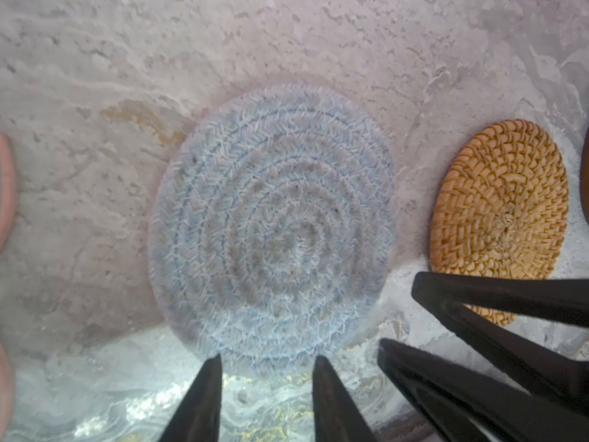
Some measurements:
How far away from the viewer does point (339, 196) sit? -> ~12.9 cm
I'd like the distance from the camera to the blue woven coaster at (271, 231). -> ~11.9 cm
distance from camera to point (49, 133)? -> ~8.1 cm
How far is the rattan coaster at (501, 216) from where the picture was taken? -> ~17.2 cm
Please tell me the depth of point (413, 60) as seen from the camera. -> ~13.4 cm
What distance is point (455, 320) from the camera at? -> ~13.1 cm
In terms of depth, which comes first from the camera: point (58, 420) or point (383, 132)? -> point (58, 420)
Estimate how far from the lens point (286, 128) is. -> ~11.3 cm
